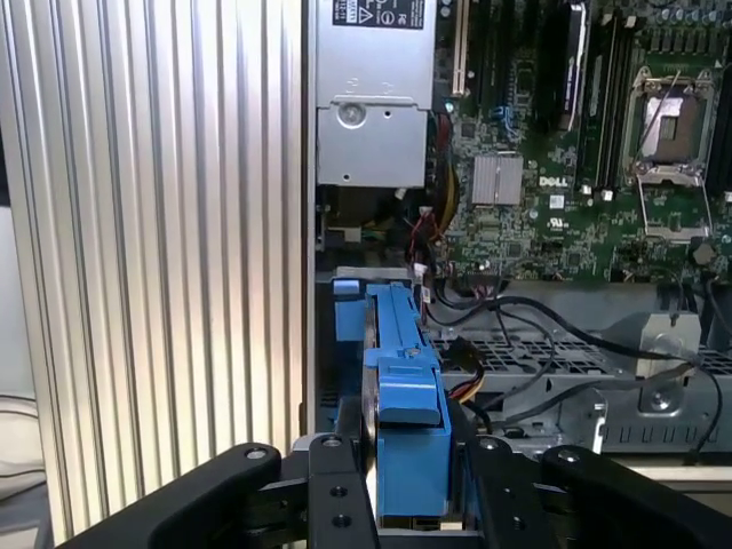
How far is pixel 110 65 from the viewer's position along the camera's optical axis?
1.314ft

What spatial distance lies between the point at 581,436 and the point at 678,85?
0.319m

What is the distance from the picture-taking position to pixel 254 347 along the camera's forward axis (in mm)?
457

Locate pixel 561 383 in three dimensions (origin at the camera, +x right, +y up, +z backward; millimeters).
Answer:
(158, -84, -365)

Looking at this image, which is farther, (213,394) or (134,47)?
(213,394)

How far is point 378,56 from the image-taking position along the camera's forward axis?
250 mm

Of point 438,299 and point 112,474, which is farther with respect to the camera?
point 112,474

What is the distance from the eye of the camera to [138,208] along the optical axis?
0.427 metres

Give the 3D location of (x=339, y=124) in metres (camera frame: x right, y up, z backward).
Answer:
(-0.016, 0.089, -0.257)

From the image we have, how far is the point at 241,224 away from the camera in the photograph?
43.3 centimetres

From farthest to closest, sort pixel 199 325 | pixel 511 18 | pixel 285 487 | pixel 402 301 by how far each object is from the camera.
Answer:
pixel 199 325
pixel 511 18
pixel 402 301
pixel 285 487

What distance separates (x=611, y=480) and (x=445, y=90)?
1.171 ft

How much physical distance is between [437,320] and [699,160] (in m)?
0.283

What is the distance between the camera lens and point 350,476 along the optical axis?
3.90 inches

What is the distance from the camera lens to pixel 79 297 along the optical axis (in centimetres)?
43.8

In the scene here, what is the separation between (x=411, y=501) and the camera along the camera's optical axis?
131mm

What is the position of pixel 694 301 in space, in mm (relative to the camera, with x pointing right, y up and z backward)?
(330, -21, -450)

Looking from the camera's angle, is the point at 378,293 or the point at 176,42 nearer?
the point at 378,293

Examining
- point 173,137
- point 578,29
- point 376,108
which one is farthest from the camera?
point 173,137

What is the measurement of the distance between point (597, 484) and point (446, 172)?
0.272m

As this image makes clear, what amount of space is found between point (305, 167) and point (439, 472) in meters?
0.186

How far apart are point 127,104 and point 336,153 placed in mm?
263

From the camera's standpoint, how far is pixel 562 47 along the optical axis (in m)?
0.334
